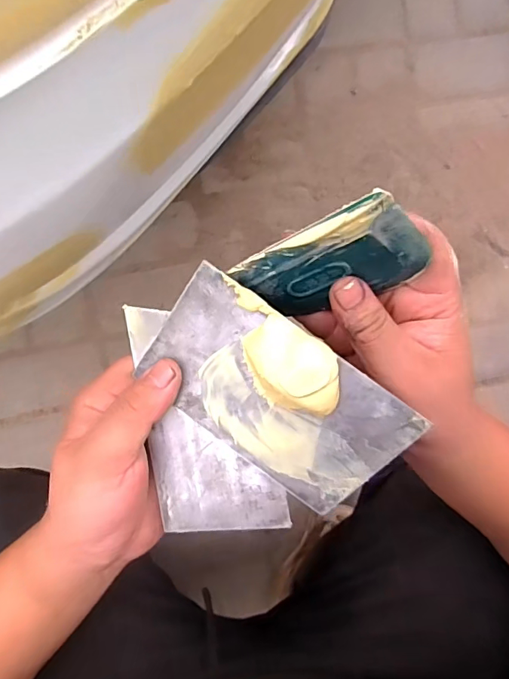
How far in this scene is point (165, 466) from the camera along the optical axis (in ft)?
0.850

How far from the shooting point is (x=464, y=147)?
34.10 inches

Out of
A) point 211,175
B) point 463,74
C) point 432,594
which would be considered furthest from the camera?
point 463,74

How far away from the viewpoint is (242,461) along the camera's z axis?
0.251 metres

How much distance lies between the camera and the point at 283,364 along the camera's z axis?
23.2cm

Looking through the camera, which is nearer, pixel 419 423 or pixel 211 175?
pixel 419 423

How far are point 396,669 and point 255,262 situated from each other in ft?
1.272

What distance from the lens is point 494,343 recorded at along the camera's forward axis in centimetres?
86.8

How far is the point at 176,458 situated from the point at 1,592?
0.128 m

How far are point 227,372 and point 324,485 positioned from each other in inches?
3.13

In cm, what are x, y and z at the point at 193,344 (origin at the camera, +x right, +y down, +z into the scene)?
(-3.3, 0.4, 24.7)

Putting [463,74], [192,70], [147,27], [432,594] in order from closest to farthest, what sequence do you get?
[147,27] → [192,70] → [432,594] → [463,74]

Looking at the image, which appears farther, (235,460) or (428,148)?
(428,148)

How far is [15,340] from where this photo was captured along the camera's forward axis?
2.355ft

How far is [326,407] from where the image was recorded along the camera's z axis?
0.763 feet

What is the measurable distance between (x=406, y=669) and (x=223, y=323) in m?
0.365

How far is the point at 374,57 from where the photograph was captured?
33.07 inches

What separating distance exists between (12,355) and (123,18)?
0.652 metres

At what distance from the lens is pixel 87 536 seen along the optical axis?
232 millimetres

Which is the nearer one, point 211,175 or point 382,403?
point 382,403

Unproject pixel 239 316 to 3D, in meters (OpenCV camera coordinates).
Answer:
(-0.008, -0.011, 0.241)

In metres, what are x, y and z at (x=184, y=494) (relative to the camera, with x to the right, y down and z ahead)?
(-0.041, 0.090, 0.259)

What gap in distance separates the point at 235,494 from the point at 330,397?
0.256 ft
